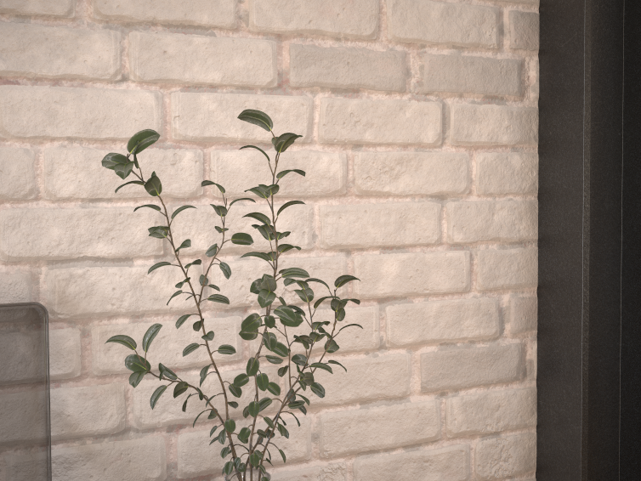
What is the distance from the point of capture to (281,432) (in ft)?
2.71

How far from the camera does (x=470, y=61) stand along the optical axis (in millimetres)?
1089

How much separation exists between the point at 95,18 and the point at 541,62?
0.65 meters

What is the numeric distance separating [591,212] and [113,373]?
727 mm

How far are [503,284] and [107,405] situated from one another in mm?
592

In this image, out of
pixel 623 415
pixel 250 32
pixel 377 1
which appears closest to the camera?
pixel 250 32

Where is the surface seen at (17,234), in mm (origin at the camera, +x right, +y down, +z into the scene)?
(-351, -6, 864)

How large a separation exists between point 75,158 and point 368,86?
40 centimetres

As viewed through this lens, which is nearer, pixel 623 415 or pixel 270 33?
pixel 270 33

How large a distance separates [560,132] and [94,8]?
2.19 ft

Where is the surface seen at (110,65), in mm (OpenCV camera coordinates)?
(-253, -210, 889)

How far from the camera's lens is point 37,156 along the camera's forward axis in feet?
2.84

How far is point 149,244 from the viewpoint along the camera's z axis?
3.04 feet

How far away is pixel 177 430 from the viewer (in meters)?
0.96

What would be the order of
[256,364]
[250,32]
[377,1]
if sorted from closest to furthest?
1. [256,364]
2. [250,32]
3. [377,1]

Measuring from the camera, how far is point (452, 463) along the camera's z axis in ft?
3.69

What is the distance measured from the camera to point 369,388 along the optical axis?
1061 millimetres

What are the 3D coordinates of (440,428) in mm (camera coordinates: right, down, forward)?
(174, 273, 1113)

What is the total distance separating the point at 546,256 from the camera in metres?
1.14

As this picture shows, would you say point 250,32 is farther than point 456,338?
No

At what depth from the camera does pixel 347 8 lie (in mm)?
1006

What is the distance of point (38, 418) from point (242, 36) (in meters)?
0.52
